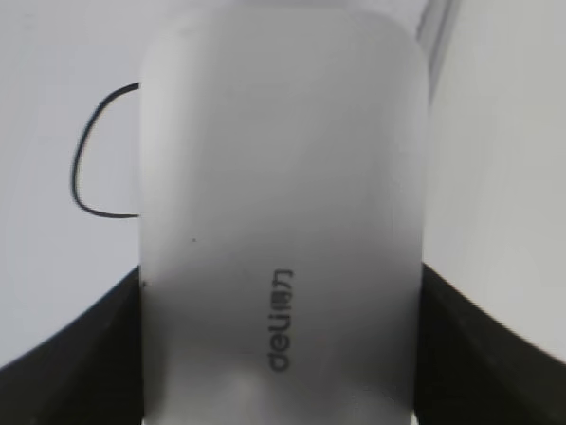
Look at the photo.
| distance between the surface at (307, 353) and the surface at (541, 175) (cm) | 22.7 |
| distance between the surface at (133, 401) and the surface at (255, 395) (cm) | 2.7 |
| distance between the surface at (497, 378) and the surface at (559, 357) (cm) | 25.3 |
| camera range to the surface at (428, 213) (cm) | 26.5 |
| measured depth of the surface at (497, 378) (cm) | 7.2 |
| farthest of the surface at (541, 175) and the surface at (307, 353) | surface at (541, 175) |
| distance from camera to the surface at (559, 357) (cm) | 28.0 |
